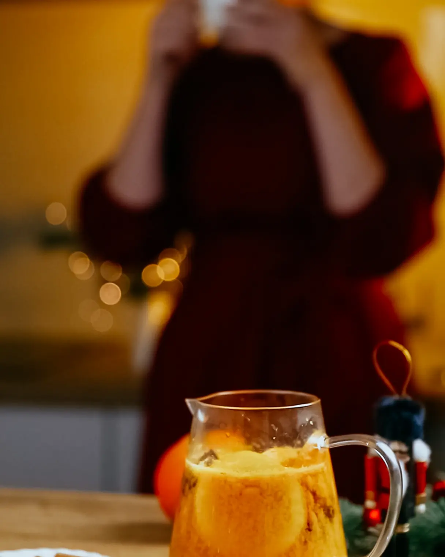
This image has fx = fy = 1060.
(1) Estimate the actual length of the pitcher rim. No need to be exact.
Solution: Approx. 0.11 meters
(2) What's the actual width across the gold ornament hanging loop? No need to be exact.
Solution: Approx. 0.03 meters
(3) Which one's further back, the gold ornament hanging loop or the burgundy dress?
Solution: The burgundy dress
